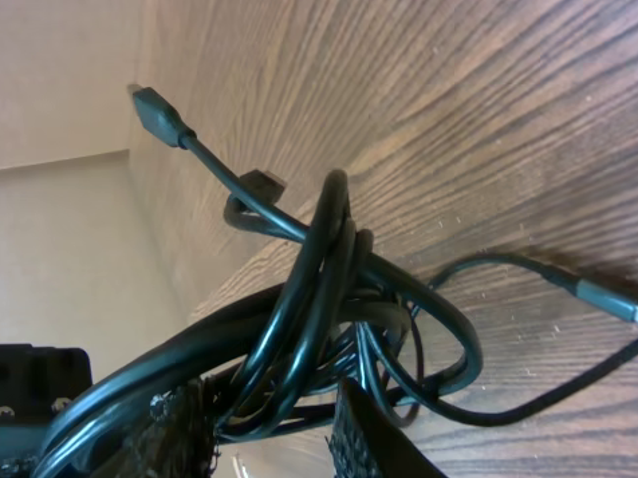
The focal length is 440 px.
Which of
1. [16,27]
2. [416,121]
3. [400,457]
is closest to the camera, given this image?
[400,457]

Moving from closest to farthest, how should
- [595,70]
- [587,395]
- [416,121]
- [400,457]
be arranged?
1. [400,457]
2. [595,70]
3. [587,395]
4. [416,121]

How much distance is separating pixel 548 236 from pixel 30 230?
928mm

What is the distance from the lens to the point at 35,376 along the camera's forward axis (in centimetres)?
16.0

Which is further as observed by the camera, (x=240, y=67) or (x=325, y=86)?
(x=240, y=67)

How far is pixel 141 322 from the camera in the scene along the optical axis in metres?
0.869

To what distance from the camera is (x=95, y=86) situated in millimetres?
673

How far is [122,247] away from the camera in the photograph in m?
0.904

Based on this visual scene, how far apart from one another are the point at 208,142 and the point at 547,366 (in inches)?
16.33

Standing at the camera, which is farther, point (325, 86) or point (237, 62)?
point (237, 62)

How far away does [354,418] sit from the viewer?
0.249 feet

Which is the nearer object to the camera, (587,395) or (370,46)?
(587,395)

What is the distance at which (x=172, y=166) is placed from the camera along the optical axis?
0.663 metres

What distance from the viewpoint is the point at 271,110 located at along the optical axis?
36.9 cm

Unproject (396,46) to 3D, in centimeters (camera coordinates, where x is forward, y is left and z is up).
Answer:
(24.3, -4.2, 10.6)

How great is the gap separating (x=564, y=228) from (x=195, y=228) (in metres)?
0.543

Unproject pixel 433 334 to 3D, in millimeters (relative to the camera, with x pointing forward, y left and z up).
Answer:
(287, -73, -61)

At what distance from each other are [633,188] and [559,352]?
8.6cm

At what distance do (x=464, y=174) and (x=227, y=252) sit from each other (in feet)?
1.281

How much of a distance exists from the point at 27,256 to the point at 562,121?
92.8cm

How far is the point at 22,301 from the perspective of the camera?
2.572ft

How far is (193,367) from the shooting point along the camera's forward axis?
0.296 ft

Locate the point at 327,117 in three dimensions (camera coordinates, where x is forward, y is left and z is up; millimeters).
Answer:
(310, -6, 86)
